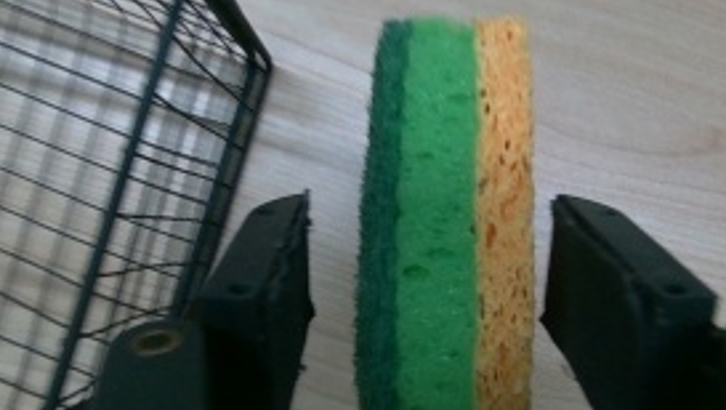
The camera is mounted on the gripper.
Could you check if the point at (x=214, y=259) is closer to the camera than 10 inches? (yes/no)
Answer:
yes
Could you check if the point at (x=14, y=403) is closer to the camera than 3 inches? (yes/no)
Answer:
no
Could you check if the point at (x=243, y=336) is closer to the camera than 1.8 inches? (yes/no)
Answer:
no
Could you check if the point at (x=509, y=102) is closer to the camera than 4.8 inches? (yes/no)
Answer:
yes
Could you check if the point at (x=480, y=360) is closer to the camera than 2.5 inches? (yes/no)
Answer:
no
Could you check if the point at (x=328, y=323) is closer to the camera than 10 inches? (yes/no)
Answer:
yes
